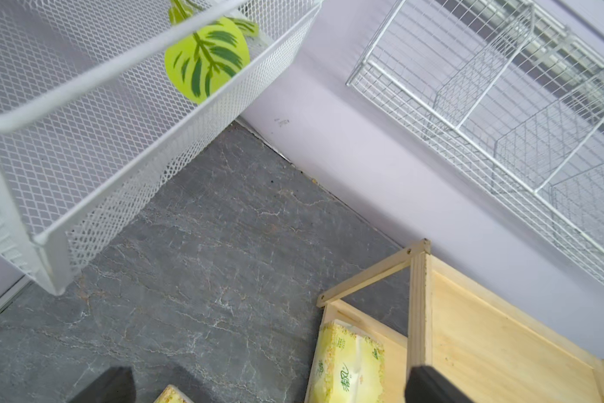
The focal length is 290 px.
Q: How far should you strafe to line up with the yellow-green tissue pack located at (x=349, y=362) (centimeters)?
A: 11.8 centimeters to the right
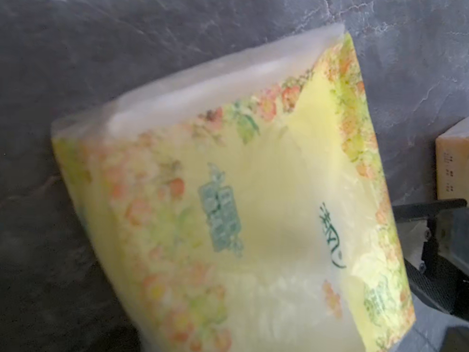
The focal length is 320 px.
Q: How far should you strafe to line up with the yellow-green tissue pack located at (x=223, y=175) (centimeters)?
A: 1.5 centimeters to the left
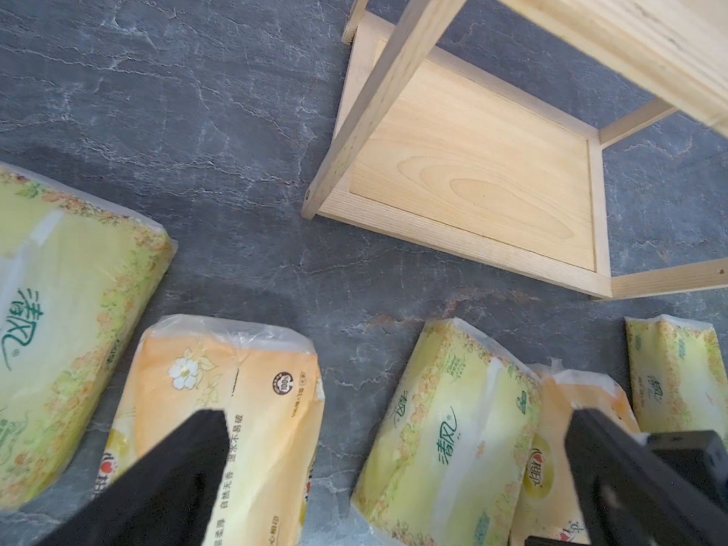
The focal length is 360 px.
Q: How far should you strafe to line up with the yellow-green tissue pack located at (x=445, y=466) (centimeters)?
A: 3.5 centimeters to the right
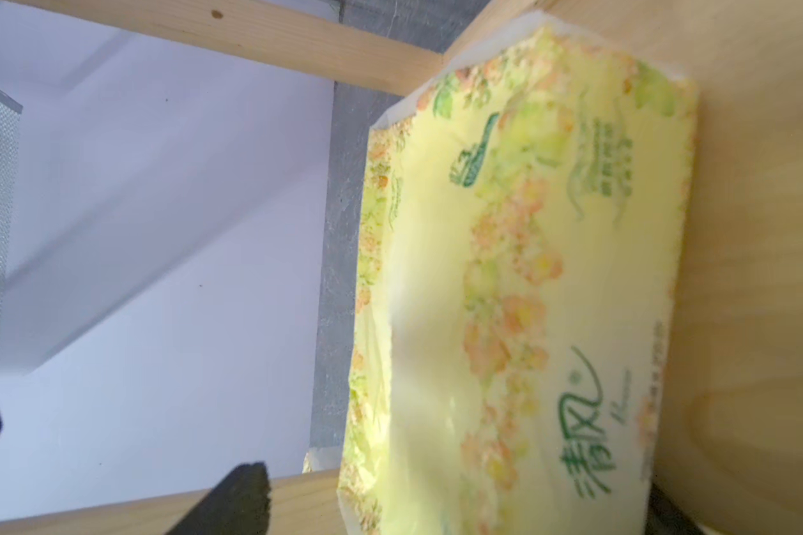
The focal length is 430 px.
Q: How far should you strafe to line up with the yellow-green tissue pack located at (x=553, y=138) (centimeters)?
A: 1.7 centimeters to the right
